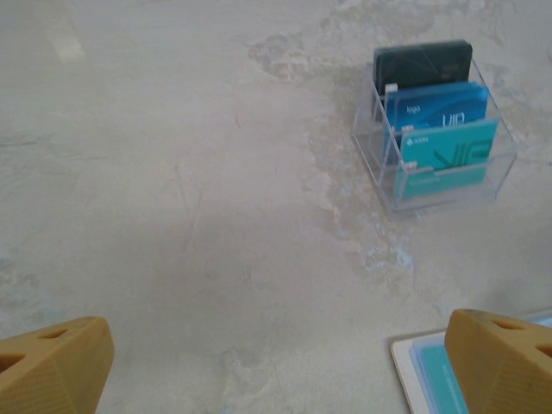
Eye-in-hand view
- How far is the teal card at (434, 153) beyond where the jaws currently end, along the gripper axis, in cm?
- 19.2 cm.
- For the hand to aim right at the blue credit card at (457, 103), up or down according to its camera?
- Up.
- What direction, left or right, puts the gripper in line with the blue credit card at (457, 103)?
- Right.
